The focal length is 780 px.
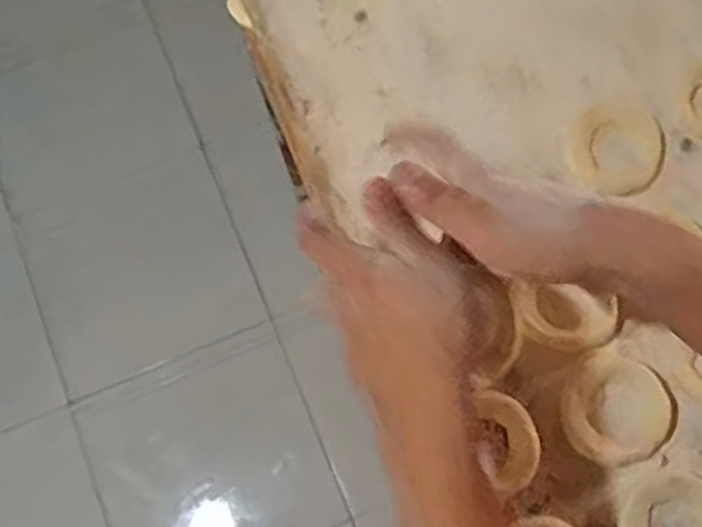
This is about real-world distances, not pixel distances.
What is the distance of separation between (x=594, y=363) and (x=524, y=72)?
219mm

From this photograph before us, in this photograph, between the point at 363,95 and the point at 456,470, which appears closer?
the point at 456,470

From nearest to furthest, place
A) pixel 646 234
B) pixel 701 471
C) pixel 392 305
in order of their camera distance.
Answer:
1. pixel 646 234
2. pixel 392 305
3. pixel 701 471

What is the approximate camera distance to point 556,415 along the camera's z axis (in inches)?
18.71

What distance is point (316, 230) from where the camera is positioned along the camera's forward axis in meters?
0.43

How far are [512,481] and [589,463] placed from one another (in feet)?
0.16

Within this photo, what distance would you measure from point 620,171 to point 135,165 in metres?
1.55

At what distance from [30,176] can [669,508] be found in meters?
1.69

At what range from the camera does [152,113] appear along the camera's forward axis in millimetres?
1923

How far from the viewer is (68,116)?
6.109 ft

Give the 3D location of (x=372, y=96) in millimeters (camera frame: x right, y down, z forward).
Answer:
(17, -118, 563)

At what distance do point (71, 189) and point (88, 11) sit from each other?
1.334 feet

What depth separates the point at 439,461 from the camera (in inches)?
14.79

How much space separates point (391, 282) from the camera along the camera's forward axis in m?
0.40

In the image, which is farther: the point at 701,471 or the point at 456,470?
the point at 701,471

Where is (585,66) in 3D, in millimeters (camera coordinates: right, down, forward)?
(172, -142, 560)

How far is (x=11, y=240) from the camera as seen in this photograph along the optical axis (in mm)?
1806

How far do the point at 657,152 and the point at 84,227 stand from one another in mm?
1573

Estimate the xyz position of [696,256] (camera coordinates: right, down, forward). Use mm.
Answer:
(164, -3, 356)

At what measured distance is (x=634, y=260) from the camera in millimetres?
359

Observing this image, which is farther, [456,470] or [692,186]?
[692,186]

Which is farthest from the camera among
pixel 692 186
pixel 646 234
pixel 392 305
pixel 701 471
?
pixel 692 186

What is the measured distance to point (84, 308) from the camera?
185.2cm
